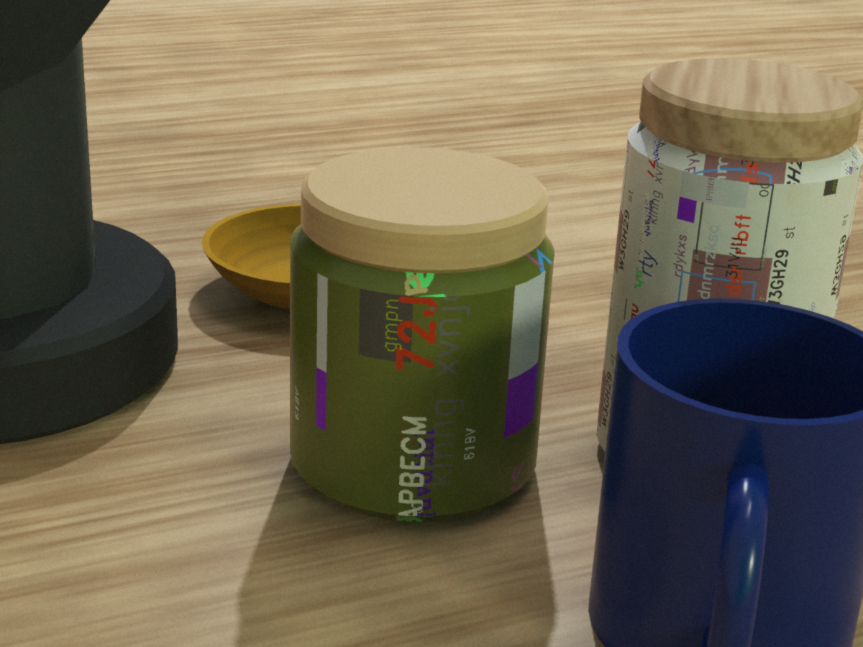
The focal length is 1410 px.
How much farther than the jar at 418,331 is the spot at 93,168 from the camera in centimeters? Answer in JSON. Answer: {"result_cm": 33.0}
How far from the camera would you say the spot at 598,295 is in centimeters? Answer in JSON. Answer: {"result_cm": 61.9}
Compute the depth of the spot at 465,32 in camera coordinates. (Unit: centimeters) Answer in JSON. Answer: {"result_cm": 106.2}
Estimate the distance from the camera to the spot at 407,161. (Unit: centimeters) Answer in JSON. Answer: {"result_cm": 45.7}
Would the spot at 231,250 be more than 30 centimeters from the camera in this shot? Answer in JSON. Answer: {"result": true}
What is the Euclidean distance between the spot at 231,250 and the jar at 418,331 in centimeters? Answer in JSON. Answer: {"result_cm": 21.9}
